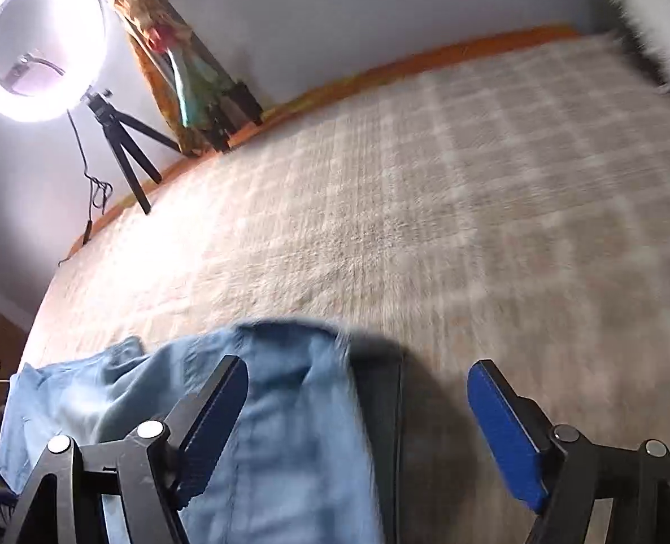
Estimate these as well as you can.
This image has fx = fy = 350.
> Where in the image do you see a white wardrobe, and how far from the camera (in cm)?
This photo doesn't show any white wardrobe.
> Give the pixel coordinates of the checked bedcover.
(463, 214)
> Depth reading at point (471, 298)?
About 16.8 cm.
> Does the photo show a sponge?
No.
